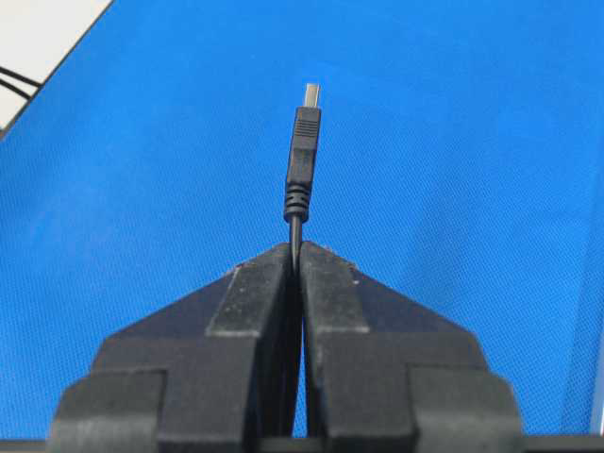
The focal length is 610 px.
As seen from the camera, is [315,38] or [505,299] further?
[315,38]

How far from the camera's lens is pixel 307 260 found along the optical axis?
0.132 meters

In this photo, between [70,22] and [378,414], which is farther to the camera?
[70,22]

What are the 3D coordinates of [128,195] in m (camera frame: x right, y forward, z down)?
(-0.072, 0.260, -0.017)

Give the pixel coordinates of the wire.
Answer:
(303, 159)

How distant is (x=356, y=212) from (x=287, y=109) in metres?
0.064

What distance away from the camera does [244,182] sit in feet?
0.872

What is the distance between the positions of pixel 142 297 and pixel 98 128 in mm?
88

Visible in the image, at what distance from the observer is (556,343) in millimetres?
233

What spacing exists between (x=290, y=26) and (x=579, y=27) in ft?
0.500

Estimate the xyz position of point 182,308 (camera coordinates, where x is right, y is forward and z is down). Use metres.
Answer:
(-0.021, 0.109, 0.013)

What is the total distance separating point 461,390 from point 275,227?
0.180m

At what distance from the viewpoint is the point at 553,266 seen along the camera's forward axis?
24.9cm

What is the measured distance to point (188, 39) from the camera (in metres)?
0.308

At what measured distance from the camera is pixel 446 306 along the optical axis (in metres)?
0.239

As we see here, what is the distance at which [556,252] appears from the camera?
253 millimetres

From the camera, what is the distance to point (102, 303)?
23.5 cm

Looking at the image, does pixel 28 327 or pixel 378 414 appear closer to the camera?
pixel 378 414
